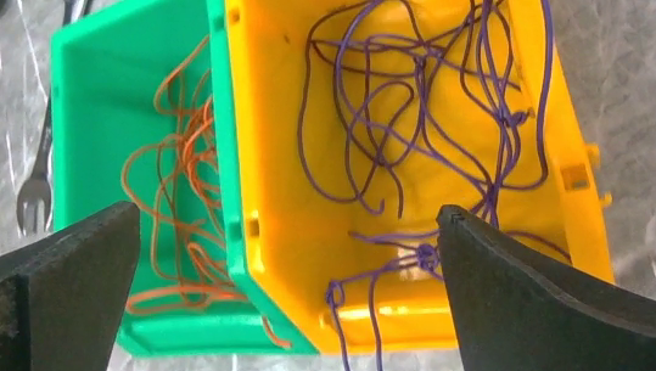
Input: Which of these two is further from the camera: the point at column 112, row 80, the point at column 416, row 246?
Output: the point at column 112, row 80
Input: How far into the scene is the point at column 624, row 247, counting from the camera? In inches, please.
Output: about 8.5 inches
Input: Which is at less depth: the point at column 60, row 221 or the point at column 240, row 185?
Output: the point at column 240, row 185
Input: distance the point at column 416, row 246 and the point at column 611, row 354
In inches, please.
Output: about 7.2 inches
Input: Guess how far the point at column 295, row 208 is from the lens. In inches, please.
Output: about 8.8 inches
Input: What's the depth to the point at column 611, row 354? In inches, please.
Output: about 2.7 inches
